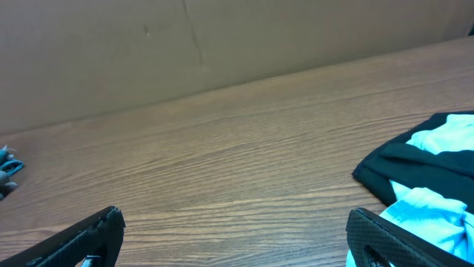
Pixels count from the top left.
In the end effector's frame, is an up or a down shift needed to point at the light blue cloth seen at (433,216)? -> down
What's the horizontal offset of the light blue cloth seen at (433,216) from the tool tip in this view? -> right 17.2 centimetres
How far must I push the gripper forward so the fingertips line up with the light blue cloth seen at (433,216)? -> roughly 8.7 centimetres
